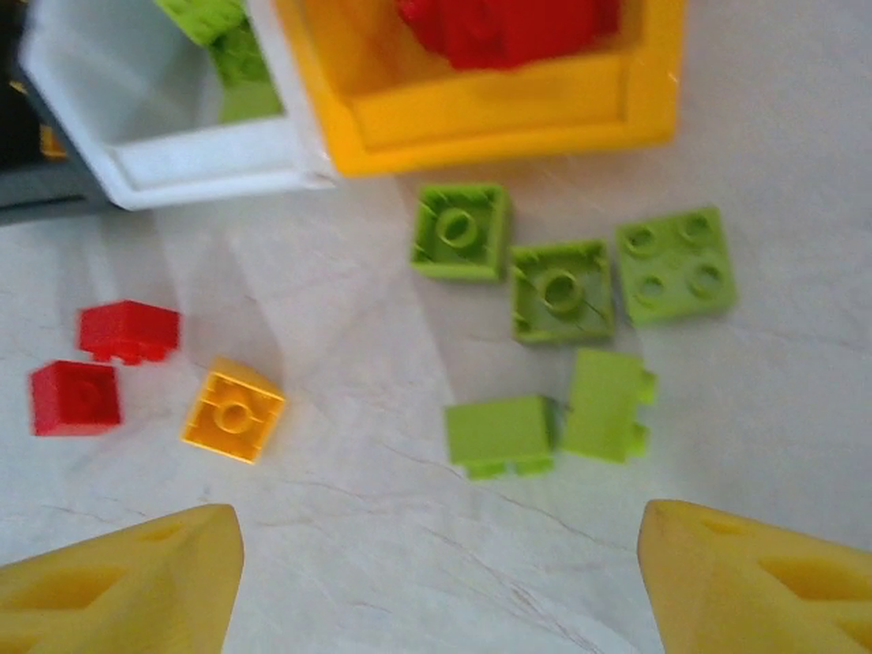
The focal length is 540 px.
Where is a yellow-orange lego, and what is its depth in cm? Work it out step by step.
Position in the image: (233, 410)
Opposite edges: (199, 395), (271, 431)
Size in pixels = sqrt((271 - 199)^2 + (431 - 395)^2) = 80 px
Actual size ≈ 3.2 cm
Distance = focal length * actual size / size in pixels = 540 * 3.2 / 80 = 21.6 cm
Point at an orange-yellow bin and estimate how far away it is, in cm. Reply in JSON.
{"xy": [491, 115], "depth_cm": 17.7}
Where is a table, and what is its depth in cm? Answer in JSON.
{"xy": [763, 410], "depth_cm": 16.7}
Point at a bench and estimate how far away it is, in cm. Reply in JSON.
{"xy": [369, 314], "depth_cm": 22.6}
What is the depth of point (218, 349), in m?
0.253
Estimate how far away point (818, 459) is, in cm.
15.9
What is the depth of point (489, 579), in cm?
18.9
